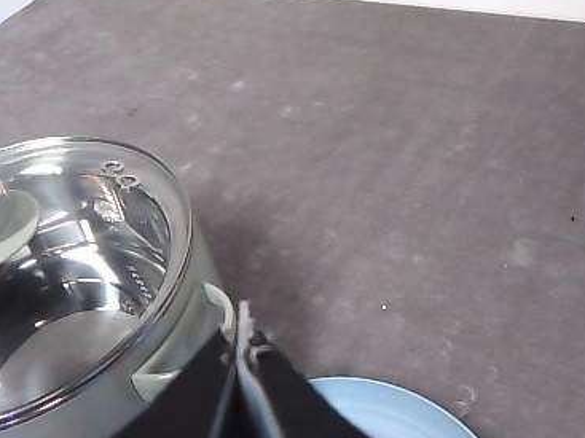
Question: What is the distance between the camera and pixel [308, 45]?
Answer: 81.4 centimetres

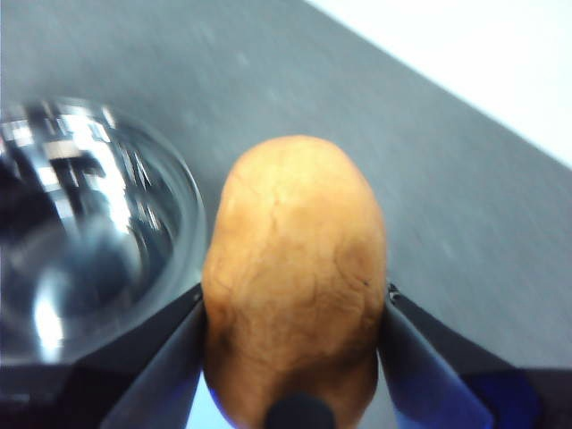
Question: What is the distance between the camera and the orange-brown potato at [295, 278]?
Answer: 9.1 centimetres

